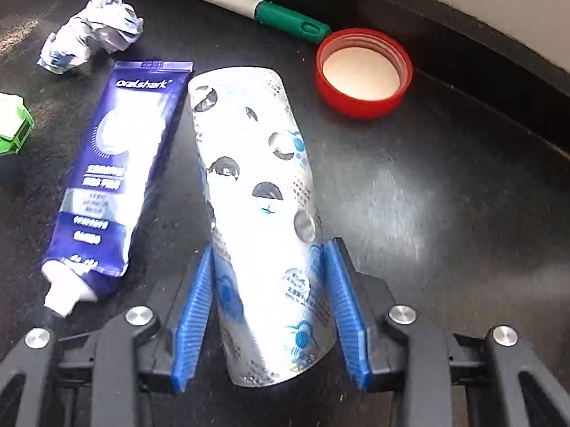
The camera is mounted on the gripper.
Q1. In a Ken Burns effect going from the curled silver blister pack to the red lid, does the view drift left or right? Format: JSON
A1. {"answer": "right"}

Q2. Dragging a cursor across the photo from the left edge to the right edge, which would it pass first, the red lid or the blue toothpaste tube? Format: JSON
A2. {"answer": "the blue toothpaste tube"}

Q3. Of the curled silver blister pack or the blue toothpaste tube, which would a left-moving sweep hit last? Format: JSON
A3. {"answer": "the blue toothpaste tube"}

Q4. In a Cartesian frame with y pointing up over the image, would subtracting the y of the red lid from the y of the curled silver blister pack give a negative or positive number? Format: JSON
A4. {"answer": "negative"}

